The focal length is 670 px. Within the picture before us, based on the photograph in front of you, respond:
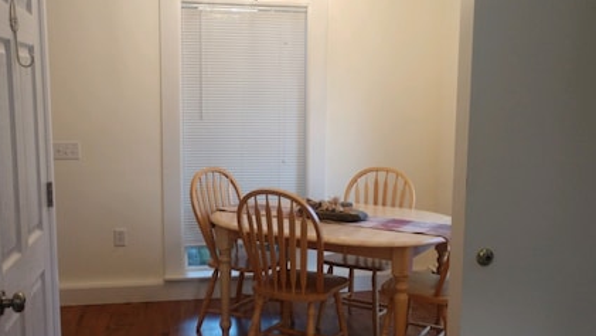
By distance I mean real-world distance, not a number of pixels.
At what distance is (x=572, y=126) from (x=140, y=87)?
9.55ft

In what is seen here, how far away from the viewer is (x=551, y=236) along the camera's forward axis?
193cm

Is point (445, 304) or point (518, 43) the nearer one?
point (518, 43)

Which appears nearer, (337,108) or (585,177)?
(585,177)

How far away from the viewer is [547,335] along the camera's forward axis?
1975 mm

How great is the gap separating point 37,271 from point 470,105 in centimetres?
137

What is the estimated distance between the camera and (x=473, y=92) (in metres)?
1.84

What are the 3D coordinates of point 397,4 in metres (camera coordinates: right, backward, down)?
(0.66, -4.43, -1.08)

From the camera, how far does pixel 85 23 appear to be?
13.4 feet

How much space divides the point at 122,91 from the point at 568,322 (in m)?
3.05

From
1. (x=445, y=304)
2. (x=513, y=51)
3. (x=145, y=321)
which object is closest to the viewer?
(x=513, y=51)

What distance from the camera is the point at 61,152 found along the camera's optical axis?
4.16 meters

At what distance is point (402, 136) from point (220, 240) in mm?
1629

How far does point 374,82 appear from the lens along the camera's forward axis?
176 inches

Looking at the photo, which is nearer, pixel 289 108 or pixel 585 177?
pixel 585 177

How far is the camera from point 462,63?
189 centimetres

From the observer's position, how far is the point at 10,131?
5.77ft

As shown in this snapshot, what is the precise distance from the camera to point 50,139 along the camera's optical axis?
2.22m

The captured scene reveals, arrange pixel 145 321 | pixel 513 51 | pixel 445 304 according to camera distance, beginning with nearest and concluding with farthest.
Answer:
pixel 513 51, pixel 445 304, pixel 145 321

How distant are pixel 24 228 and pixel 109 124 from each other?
7.81 ft

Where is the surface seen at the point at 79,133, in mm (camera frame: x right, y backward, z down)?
(-1336, -4161, -206)

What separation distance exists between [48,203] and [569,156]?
1.62 meters

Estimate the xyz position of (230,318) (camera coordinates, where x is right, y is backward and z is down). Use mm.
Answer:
(-375, -3672, 832)
